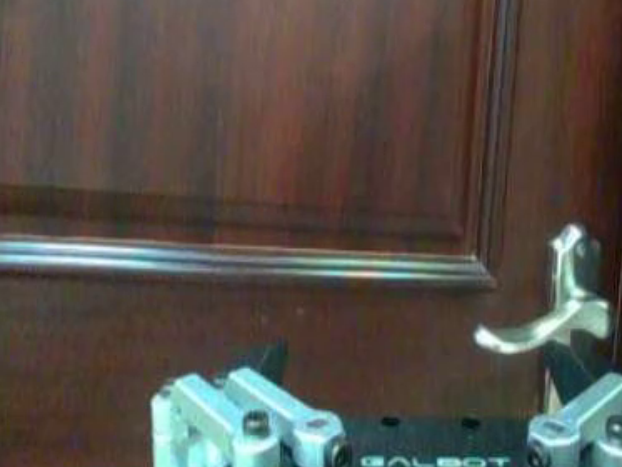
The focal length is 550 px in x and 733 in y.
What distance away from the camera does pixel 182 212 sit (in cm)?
45.4

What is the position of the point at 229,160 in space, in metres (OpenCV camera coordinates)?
(-0.064, -0.045, 0.451)

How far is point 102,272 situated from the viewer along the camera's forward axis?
0.451 m

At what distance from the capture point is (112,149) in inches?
17.56

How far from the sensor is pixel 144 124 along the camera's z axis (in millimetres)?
445

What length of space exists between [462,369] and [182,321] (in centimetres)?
23.9

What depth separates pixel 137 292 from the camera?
0.455 metres

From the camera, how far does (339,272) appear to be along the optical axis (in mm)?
460

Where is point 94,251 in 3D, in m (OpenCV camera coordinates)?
(-0.164, 0.009, 0.450)

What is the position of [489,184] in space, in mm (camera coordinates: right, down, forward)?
(157, -32, 461)

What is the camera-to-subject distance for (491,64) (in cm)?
44.8

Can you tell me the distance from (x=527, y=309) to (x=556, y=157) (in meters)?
0.106

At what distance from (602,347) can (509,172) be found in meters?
0.148

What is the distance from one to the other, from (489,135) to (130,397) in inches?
13.21

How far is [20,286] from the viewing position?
1.479 ft

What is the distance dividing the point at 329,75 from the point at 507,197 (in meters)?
0.175

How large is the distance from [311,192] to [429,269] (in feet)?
0.371

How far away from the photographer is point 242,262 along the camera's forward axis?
0.457m
